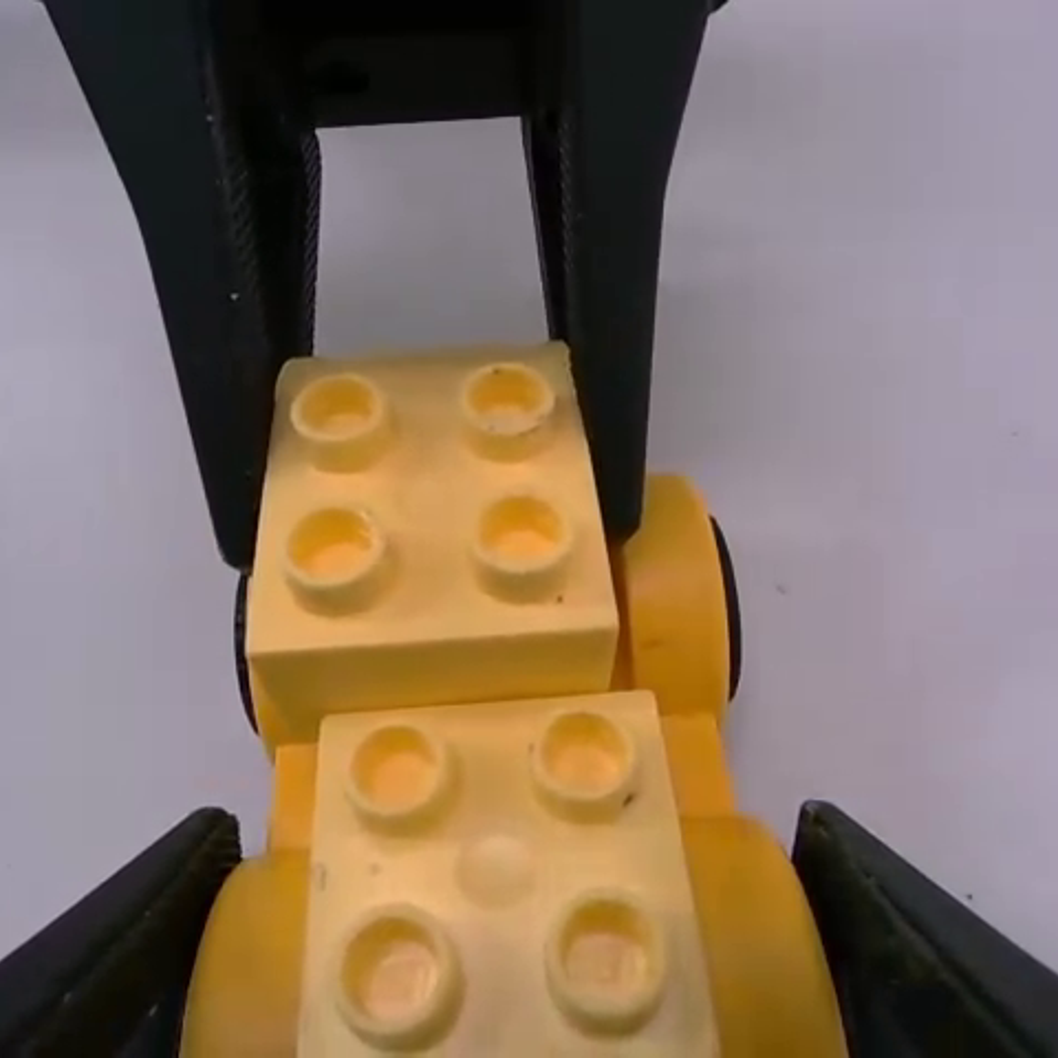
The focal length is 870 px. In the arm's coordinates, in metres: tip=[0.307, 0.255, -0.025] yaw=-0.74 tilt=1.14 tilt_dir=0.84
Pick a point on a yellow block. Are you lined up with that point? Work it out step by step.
Yellow block: at (772, 990)
Going straight down, the gripper lands at: (513, 856)
Offset right in the image ~ 0.022 m
Offset up in the image ~ -0.018 m
Image right, in the arm's axes = (cos(yaw), sin(yaw)) = (cos(-0.74), sin(-0.74)) = (0.738, -0.674)
Image up, in the arm's axes = (-sin(yaw), cos(yaw)) = (0.674, 0.738)
Move = offset right * image right + offset up * image up = 0.022 * (0.738, -0.674) + (-0.018) * (0.674, 0.738) = (0.004, -0.028) m
New position = tip + move = (0.307, 0.255) + (0.004, -0.028) = (0.311, 0.227) m
Distance to move = sqrt(0.004**2 + (-0.028)**2) = 0.028 m
Lined up (within 0.02 m)? 0.028 >= 0.02, so no
